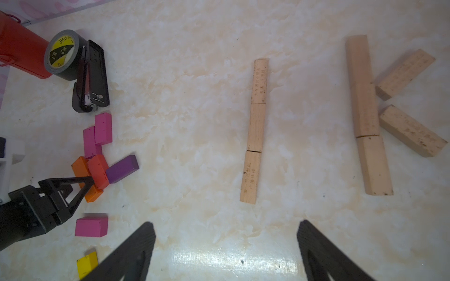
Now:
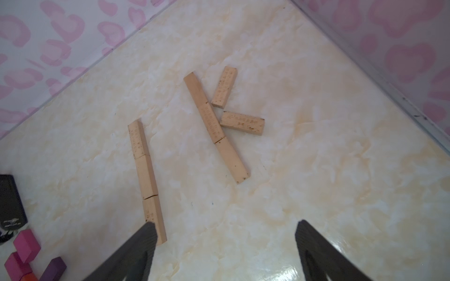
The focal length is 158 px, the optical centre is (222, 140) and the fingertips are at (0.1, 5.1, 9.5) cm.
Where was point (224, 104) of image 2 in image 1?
[393, 96]
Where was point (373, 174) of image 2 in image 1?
out of view
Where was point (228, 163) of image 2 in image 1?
[368, 166]
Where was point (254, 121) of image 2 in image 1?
[431, 138]
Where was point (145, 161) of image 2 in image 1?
[263, 111]
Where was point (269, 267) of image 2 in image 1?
out of view
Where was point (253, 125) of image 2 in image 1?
[427, 142]
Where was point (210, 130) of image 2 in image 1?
[363, 118]
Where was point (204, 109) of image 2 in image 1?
[365, 89]
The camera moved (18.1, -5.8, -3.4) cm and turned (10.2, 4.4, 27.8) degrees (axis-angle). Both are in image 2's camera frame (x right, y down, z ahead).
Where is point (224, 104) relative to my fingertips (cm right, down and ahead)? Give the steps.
In image 1: (393, 96)
Lens distortion: small
With the camera's turn undone = (393, 96) rotated by (-10.2, -4.4, -27.8) degrees = (331, 65)
Disparity in x = 331 − 224 = 107 px
Pixels from centre = 331 − 222 = 109 px
Depth = (focal length × move right − pixels from centre × move ahead) / disparity = (158 × 18.1 − 109 × (-3.4)) / 107 = (2859.8 − (-370.6)) / 107 = 3230.4 / 107 = 30.2 cm
Right of the camera ≈ 0.3 cm
Down from the camera ≈ -6.5 cm
From the fingertips = (right, down, depth) − fingertips = (0.3, -6.5, 30.2) − (0.1, 5.1, 9.5) = (0.2, -11.6, 20.7) cm
Between the fingers? no
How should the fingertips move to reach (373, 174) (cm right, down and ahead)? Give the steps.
In image 1: out of view, so can't triangulate
Estimated depth ≈ 22.7 cm
Right of the camera ≈ 21.7 cm
Down from the camera ≈ 4.5 cm
From the fingertips = (right, down, depth) − fingertips = (21.7, 4.5, 22.7) − (0.1, 5.1, 9.5) = (21.6, -0.6, 13.2) cm
Between the fingers? no
